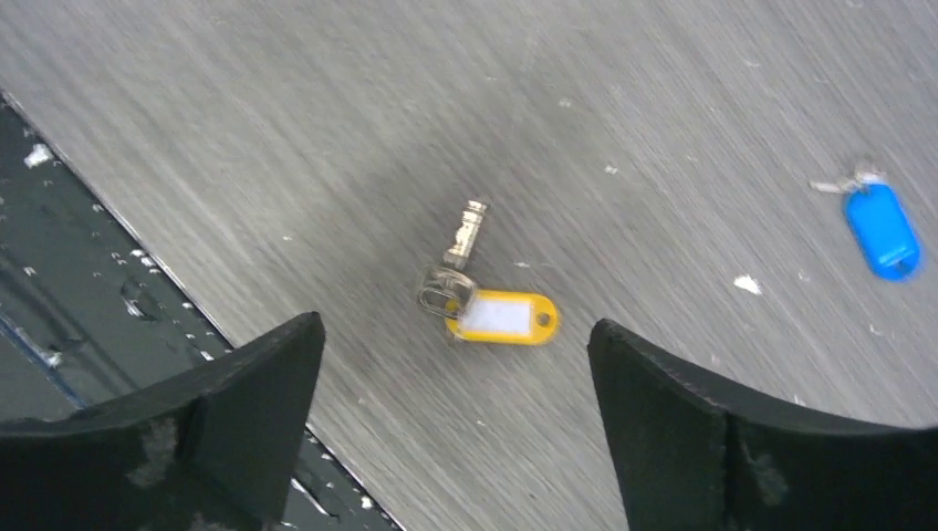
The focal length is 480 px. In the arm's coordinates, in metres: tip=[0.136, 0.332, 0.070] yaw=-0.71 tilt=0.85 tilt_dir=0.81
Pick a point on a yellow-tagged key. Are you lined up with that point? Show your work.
Yellow-tagged key: at (503, 316)
Where the gripper would land if lowered straight down: (448, 310)
Offset right in the image ≈ 0.024 m
Offset up in the image ≈ -0.003 m
Image right, in the arm's axes = (cos(yaw), sin(yaw)) = (cos(-0.71), sin(-0.71)) = (0.758, -0.652)
Image up, in the arm's axes = (-sin(yaw), cos(yaw)) = (0.652, 0.758)
Move = offset right × image right + offset up × image up = 0.024 × (0.758, -0.652) + (-0.003) × (0.652, 0.758) = (0.016, -0.018) m
New position = tip + move = (0.136, 0.332) + (0.016, -0.018) = (0.152, 0.314) m
Length of the move = √(0.016² + (-0.018)²) = 0.024 m
Lined up (within 0.02 m)? 0.024 ≥ 0.02, so no
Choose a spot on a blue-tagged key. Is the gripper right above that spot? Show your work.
Blue-tagged key: at (882, 230)
Where the gripper would land if lowered straight down: (448, 310)
Offset right in the image ≈ 0.198 m
Offset up in the image ≈ 0.034 m
Image right, in the arm's axes = (cos(yaw), sin(yaw)) = (cos(-0.71), sin(-0.71)) = (0.758, -0.652)
Image up, in the arm's axes = (-sin(yaw), cos(yaw)) = (0.652, 0.758)
Move = offset right × image right + offset up × image up = 0.198 × (0.758, -0.652) + 0.034 × (0.652, 0.758) = (0.172, -0.103) m
New position = tip + move = (0.136, 0.332) + (0.172, -0.103) = (0.308, 0.229) m
Length of the move = √(0.172² + (-0.103)²) = 0.200 m
Lined up (within 0.02 m)? 0.200 ≥ 0.02, so no
